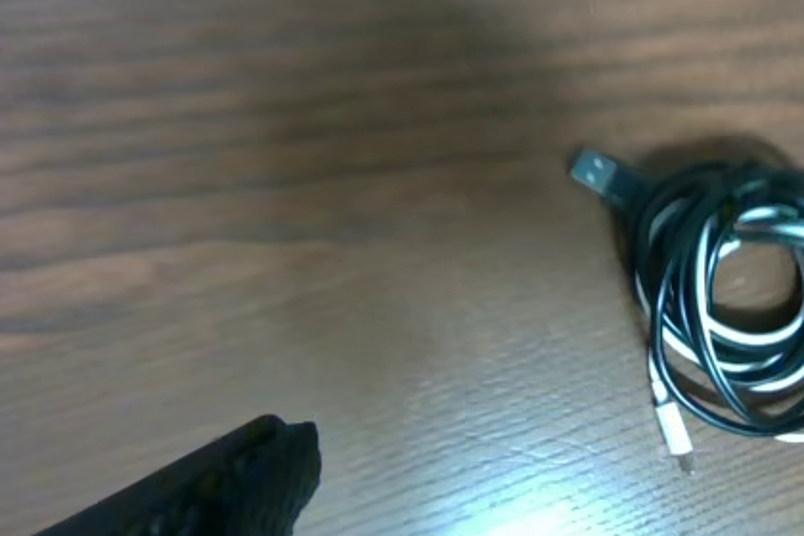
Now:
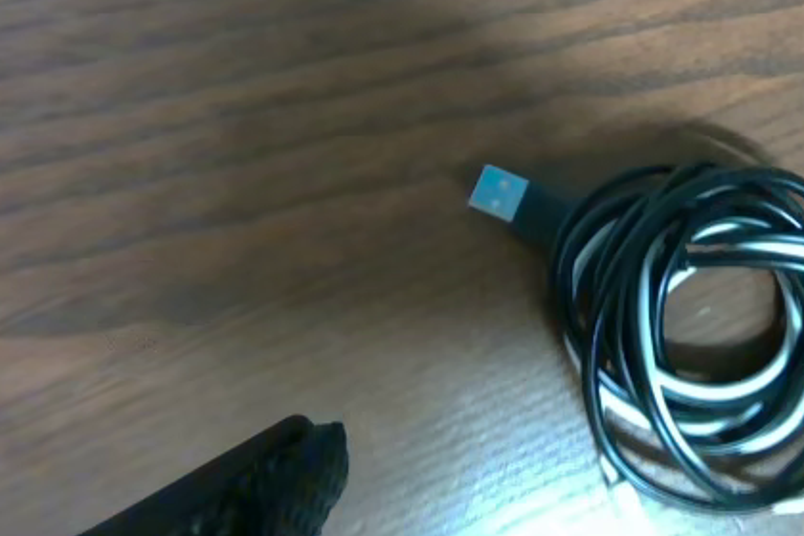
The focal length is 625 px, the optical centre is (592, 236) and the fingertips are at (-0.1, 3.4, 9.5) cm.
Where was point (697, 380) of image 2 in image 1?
[736, 329]
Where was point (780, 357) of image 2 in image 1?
[798, 318]
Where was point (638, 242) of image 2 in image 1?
[698, 218]
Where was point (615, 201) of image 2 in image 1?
[682, 185]
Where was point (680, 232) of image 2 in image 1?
[730, 213]
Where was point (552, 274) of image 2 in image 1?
[631, 237]
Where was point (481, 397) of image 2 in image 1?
[565, 326]
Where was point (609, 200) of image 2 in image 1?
[678, 184]
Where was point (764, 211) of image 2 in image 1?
[793, 203]
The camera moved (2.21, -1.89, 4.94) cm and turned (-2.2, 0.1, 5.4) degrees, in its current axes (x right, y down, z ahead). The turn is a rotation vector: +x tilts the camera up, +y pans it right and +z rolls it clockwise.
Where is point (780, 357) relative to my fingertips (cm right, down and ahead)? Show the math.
Match in image 1: (798, 318)
Lens distortion: small
With the camera's turn undone = (798, 318) rotated by (2.2, -0.1, -5.4) degrees = (802, 274)
Shift in y = 274 − 357 = -83 px
Pixels from centre = 274 − 236 = 38 px
Depth = (focal length × move down − pixels from centre × move ahead) / shift = (625 × (-1.89) − 38 × 4.94) / (-83) = (-1181.25 − 187.72) / (-83) = -1368.97 / (-83) = 16.5 cm
Right of the camera = (x − centre x) × depth / focal length = (780 − 592) × 16.5 / 625 = 5.0 cm
Down from the camera = (y − centre y) × depth / focal length = (357 − 236) × 16.5 / 625 = 3.2 cm
From the fingertips = (right, down, depth) − fingertips = (5.0, 3.2, 16.5) − (-0.1, 3.4, 9.5) = (5.1, -0.2, 7.0) cm
If I closed now, would that point be between the fingertips? no
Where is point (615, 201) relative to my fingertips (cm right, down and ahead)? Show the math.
Match in image 1: (682, 185)
Lens distortion: small
With the camera's turn undone = (682, 185) rotated by (2.2, -0.1, -5.4) degrees = (675, 153)
Shift in x = 675 − 615 = 60 px
Pixels from centre = 675 − 592 = 83 px
Depth = (focal length × move right − pixels from centre × move ahead) / shift = (625 × 2.21 − 83 × 4.94) / 60 = (1381.25 − 410.02) / 60 = 971.23 / 60 = 16.2 cm
Right of the camera = (x − centre x) × depth / focal length = (615 − 592) × 16.2 / 625 = 0.6 cm
Down from the camera = (y − centre y) × depth / focal length = (201 − 236) × 16.2 / 625 = -0.9 cm
From the fingertips = (right, down, depth) − fingertips = (0.6, -0.9, 16.2) − (-0.1, 3.4, 9.5) = (0.7, -4.3, 6.7) cm
If I closed now, would that point be between the fingertips? no
